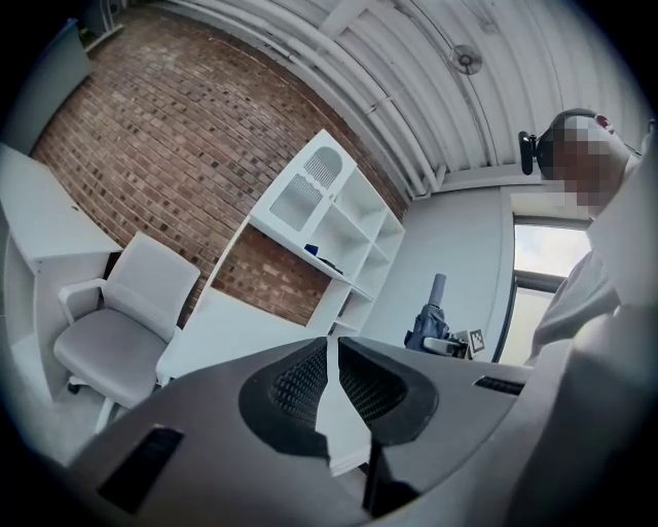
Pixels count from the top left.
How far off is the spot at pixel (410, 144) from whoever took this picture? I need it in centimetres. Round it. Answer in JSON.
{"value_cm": 102}
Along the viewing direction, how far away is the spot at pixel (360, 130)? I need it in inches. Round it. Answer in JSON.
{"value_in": 47}
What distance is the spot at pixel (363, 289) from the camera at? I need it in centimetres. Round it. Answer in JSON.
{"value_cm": 103}
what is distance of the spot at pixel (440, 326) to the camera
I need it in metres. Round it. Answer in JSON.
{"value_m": 0.29}
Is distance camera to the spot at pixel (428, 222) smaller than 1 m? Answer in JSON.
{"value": false}
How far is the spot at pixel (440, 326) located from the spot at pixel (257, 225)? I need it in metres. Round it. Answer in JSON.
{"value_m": 0.88}
